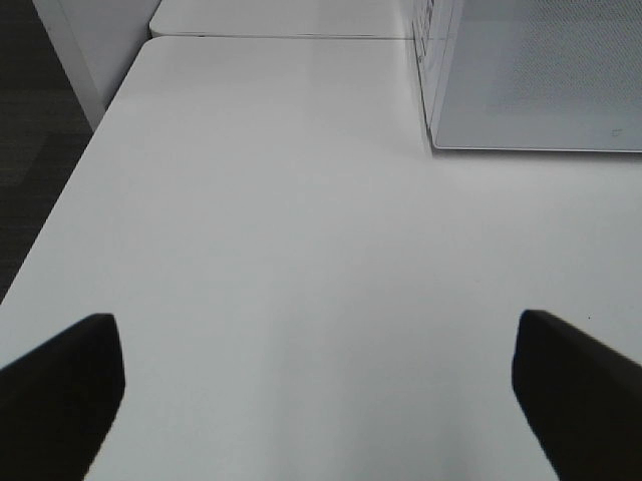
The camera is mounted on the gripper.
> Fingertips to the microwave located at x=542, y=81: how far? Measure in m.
About 0.408 meters.
